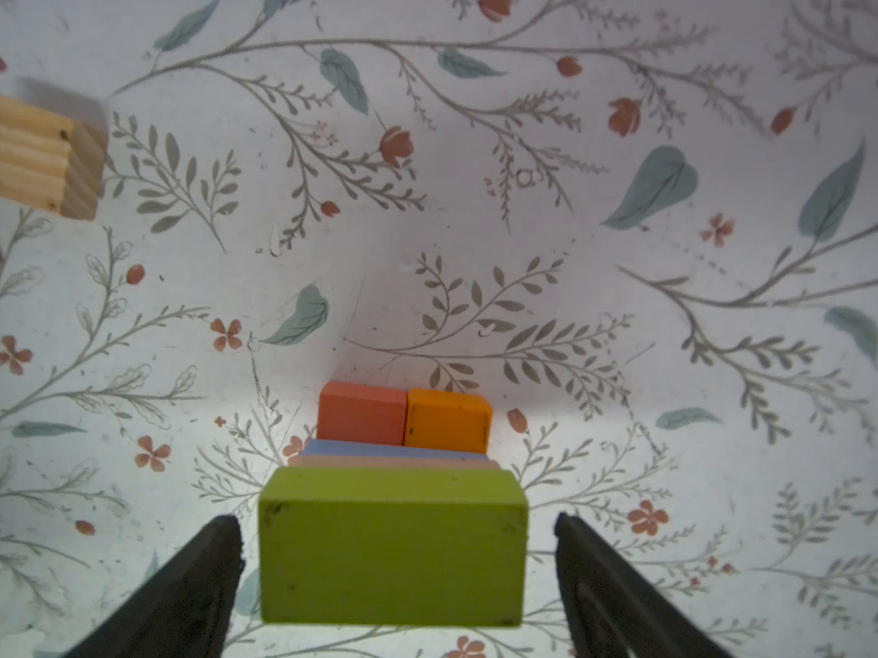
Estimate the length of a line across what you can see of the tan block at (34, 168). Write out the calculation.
Physical size ≈ 2.9 cm
Endpoints: (23, 204), (53, 112)
Apparent size = sqrt((53 - 23)^2 + (204 - 112)^2) = 97 px
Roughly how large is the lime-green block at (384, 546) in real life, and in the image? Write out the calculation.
Physical size ≈ 5.9 cm
Endpoints: (260, 545), (525, 548)
Apparent size = sqrt((525 - 260)^2 + (548 - 545)^2) = 265 px
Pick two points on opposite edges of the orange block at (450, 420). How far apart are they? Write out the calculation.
Physical size ≈ 2.8 cm
Endpoints: (407, 416), (490, 425)
Apparent size = sqrt((490 - 407)^2 + (425 - 416)^2) = 83 px
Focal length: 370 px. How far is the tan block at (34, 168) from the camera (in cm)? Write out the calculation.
Depth = focal length * physical size / apparent size = 370 * 2.9 / 97 = 11.1 cm
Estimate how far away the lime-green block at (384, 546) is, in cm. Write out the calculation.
Depth = focal length * physical size / apparent size = 370 * 5.9 / 265 = 8.2 cm
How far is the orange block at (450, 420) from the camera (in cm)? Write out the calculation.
Depth = focal length * physical size / apparent size = 370 * 2.8 / 83 = 12.5 cm
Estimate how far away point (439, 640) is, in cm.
15.4
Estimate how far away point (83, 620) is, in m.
0.15
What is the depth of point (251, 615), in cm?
15.3
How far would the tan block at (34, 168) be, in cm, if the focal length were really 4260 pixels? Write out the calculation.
Depth = focal length * physical size / apparent size = 4260 * 2.9 / 97 = 127.4 cm
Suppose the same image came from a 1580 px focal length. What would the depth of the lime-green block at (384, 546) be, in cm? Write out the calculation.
Depth = focal length * physical size / apparent size = 1580 * 5.9 / 265 = 35.2 cm
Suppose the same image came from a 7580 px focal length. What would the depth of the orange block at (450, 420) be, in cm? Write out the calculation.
Depth = focal length * physical size / apparent size = 7580 * 2.8 / 83 = 255.7 cm
